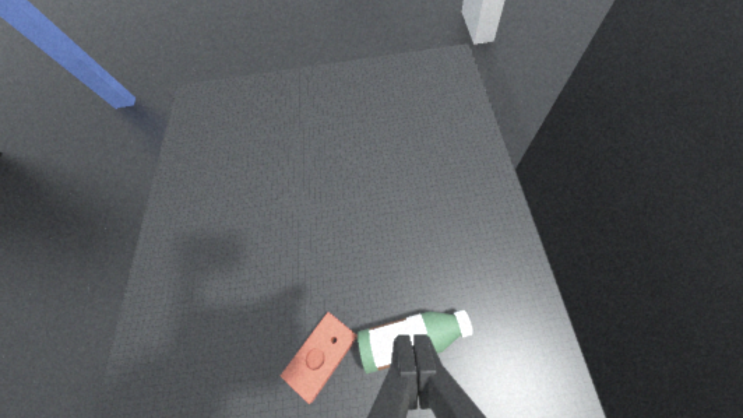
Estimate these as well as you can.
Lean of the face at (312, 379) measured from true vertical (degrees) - 90 deg
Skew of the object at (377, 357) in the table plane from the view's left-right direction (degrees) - 13 deg
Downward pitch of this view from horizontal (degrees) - 65 deg
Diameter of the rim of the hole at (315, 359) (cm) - 2.5 centimeters
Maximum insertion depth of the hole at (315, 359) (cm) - 0.9 centimeters
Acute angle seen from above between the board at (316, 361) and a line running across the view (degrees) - 53 deg
